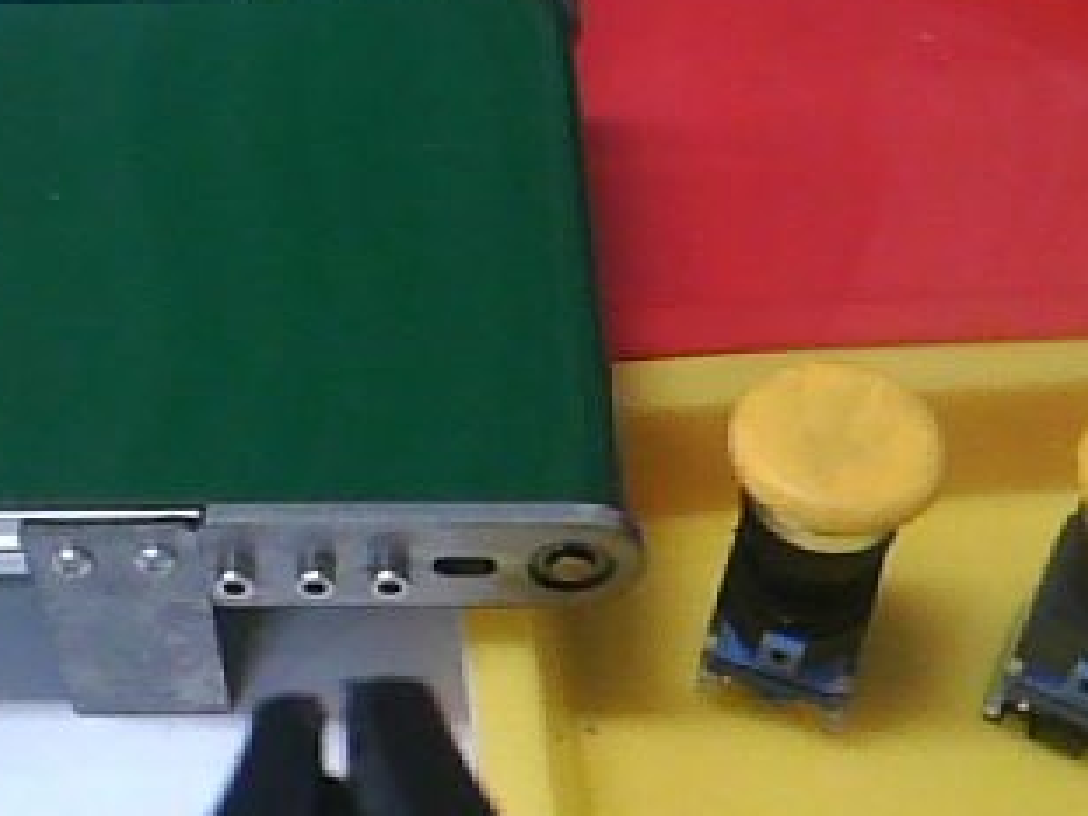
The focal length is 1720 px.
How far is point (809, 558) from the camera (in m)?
0.316
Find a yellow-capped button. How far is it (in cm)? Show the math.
Position in the image: (834, 446)
Opposite edges: (732, 451), (942, 451)
Size in pixels = 942 − 732 = 210 px
Actual size ≈ 3.7 cm
Distance = focal length × actual size / size in pixels = 1720 × 3.7 / 210 = 30.3 cm
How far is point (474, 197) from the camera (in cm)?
36.5
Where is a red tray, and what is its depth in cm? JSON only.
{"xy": [1005, 26], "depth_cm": 49.8}
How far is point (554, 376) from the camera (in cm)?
33.2
